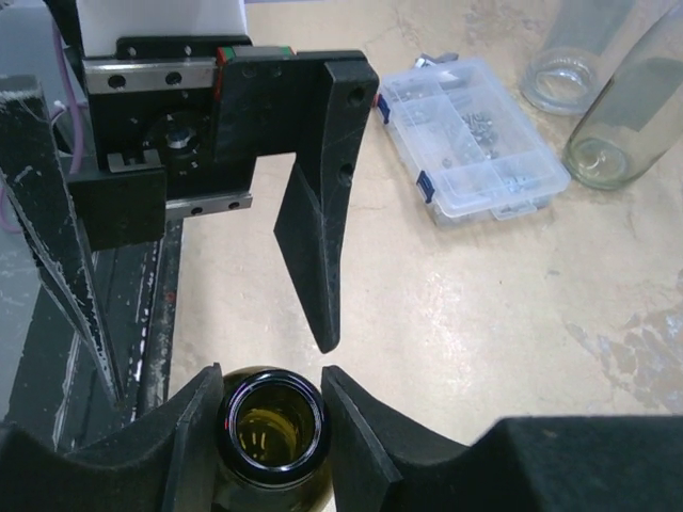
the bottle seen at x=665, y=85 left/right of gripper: right
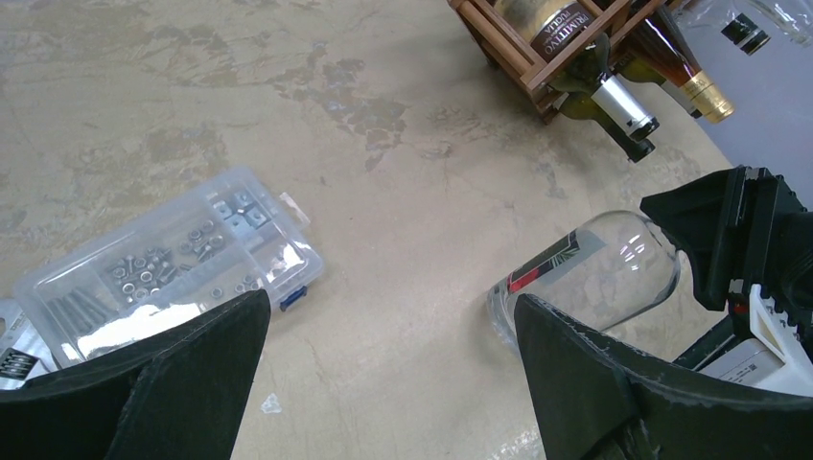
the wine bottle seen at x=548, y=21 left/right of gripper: right
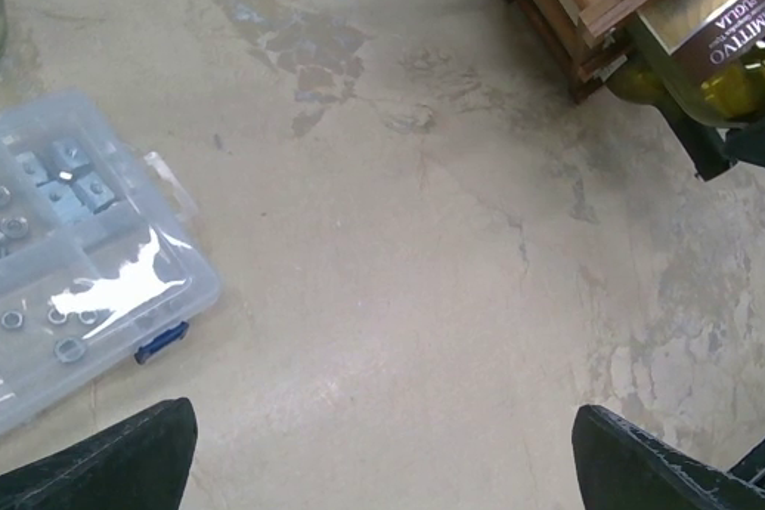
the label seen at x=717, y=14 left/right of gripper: right
